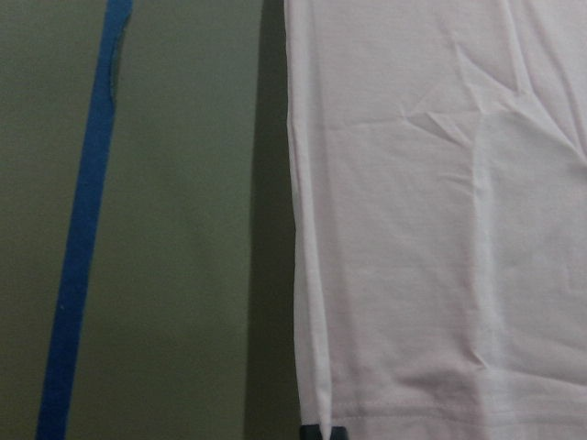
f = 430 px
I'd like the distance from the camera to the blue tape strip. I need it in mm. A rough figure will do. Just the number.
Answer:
162
